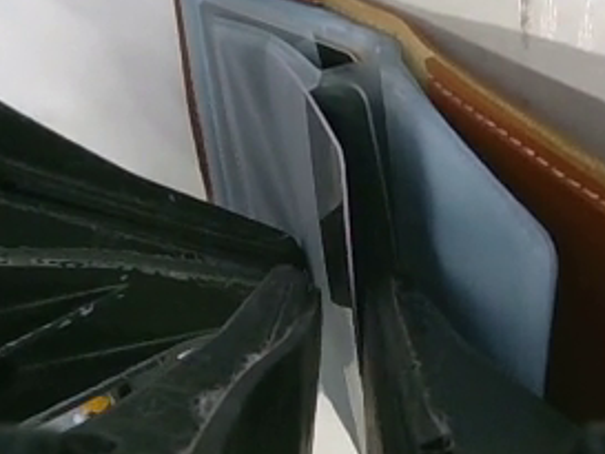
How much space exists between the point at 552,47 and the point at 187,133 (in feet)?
0.503

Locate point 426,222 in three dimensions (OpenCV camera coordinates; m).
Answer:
(0.020, -0.001, 0.139)

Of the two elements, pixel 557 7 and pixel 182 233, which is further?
pixel 182 233

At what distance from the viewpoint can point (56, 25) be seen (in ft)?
1.112

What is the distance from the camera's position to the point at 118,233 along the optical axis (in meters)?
0.173

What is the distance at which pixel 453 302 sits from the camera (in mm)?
138

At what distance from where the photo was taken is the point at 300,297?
0.123 meters

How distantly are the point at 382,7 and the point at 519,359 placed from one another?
0.214ft

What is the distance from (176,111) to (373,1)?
0.380ft

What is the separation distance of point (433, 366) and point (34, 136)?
0.112 meters

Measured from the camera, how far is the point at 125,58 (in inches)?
11.05

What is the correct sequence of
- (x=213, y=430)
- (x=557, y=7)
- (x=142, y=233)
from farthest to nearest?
(x=142, y=233) > (x=557, y=7) > (x=213, y=430)

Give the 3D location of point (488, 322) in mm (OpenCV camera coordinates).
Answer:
(28, 14, 130)

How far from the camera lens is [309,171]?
163mm

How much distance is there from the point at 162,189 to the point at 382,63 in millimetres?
61

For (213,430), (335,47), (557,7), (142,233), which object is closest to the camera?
(213,430)

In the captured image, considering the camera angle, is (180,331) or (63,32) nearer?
(180,331)

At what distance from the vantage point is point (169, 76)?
252 mm

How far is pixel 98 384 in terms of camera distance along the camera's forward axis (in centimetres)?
19.3

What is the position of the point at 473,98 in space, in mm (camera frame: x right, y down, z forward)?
(26, -20, 131)

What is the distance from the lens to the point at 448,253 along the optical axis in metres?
0.136

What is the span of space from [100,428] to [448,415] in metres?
0.032

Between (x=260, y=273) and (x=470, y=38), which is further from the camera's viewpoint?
(x=260, y=273)
